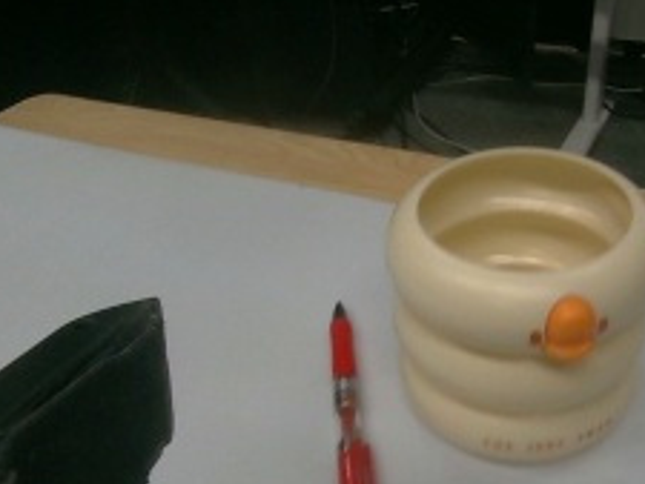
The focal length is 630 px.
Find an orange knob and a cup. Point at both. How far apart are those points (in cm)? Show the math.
Orange knob: at (571, 325), depth ≈ 19.7 cm
Cup: at (528, 319), depth ≈ 20.2 cm
Offset across the image ≈ 1.3 cm
Depth offset = 20.2 − 19.7 = 0.5 cm
Distance = √(offset across the image² + depth offset²) = √(1.3² + 0.5²) = 1.4 cm
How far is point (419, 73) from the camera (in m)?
2.017
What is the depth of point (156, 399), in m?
0.079
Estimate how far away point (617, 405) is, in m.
0.248
